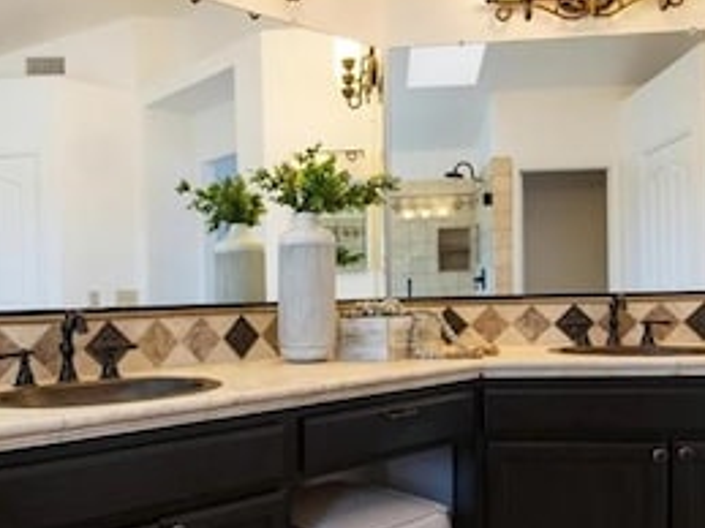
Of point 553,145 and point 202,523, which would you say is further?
point 553,145

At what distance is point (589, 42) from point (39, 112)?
76.1 inches

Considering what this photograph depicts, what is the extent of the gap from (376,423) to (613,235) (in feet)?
4.50

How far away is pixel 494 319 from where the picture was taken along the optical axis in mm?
2686

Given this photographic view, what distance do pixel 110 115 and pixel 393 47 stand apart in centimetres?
116

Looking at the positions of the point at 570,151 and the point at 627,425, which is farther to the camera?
the point at 570,151

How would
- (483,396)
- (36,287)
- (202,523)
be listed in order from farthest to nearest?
(483,396)
(36,287)
(202,523)

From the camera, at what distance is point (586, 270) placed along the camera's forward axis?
9.03 feet

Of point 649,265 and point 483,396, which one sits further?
point 649,265

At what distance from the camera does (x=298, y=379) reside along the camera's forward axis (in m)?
1.73

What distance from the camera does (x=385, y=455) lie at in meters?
1.84

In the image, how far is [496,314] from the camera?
269cm

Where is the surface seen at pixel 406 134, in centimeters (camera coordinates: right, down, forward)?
(17, -45, 270)

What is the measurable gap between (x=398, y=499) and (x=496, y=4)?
5.81 ft

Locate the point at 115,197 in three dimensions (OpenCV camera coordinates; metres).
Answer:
(-0.66, -0.18, 1.95)

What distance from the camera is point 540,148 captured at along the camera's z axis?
278 centimetres

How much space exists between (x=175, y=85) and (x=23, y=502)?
1.33m

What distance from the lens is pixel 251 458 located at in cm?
152

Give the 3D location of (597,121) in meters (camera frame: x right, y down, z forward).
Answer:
(0.84, -0.49, 2.80)

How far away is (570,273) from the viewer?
275 cm

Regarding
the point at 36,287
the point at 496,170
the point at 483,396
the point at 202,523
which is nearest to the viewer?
the point at 202,523

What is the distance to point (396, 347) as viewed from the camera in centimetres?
218

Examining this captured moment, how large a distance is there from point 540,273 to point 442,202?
0.43 meters
